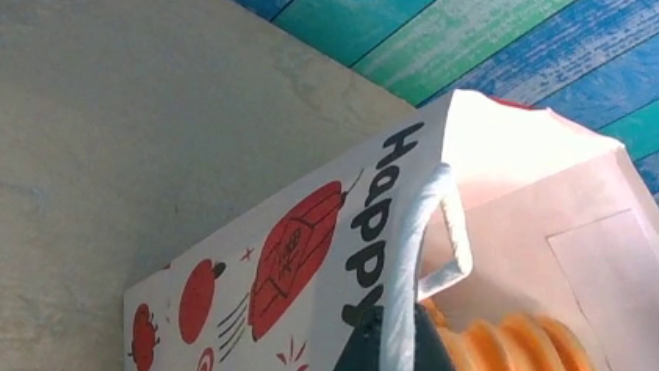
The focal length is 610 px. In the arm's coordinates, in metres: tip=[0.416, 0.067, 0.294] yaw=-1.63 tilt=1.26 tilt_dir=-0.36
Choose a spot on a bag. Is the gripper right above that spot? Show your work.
Bag: pixel (246, 334)
Going straight down, the gripper lands: below the picture
Gap right in the picture ≈ 0.046 m
Gap up in the picture ≈ 0.045 m
Picture right, in the arm's axes = (cos(yaw), sin(yaw)) = (cos(-1.63), sin(-1.63)) = (-0.059, -0.998)
Picture up, in the arm's axes = (-sin(yaw), cos(yaw)) = (0.998, -0.059)
Move = gap right × picture right + gap up × picture up = 0.046 × (-0.059, -0.998) + 0.045 × (0.998, -0.059) = (0.042, -0.049) m
New position = tip + move = (0.416, 0.067) + (0.042, -0.049) = (0.458, 0.018) m
Distance to move = √(0.042² + (-0.049)²) = 0.065 m
Lined up (within 0.02 m)? 0.065 ≥ 0.02, so no
